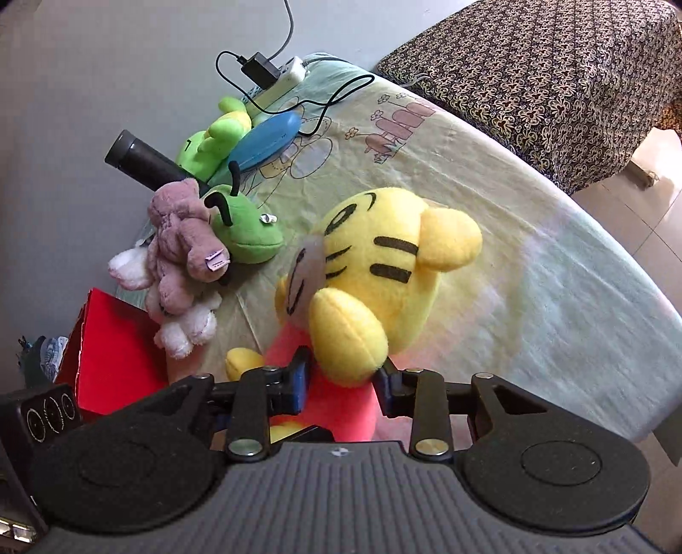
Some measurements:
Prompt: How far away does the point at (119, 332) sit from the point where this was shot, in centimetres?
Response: 34.8 centimetres

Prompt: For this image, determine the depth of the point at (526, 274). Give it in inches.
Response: 7.1 inches

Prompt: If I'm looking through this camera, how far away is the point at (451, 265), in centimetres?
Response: 11.8 centimetres

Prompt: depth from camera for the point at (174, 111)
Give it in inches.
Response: 22.7 inches

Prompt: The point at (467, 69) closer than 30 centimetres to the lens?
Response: no

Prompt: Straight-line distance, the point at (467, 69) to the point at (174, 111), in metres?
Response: 0.624 metres

